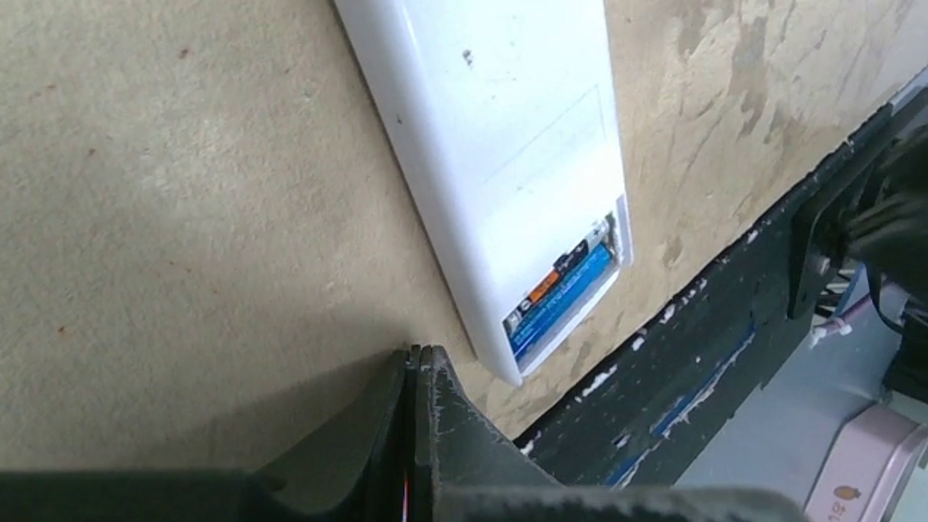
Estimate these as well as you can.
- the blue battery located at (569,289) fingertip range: 46 millimeters
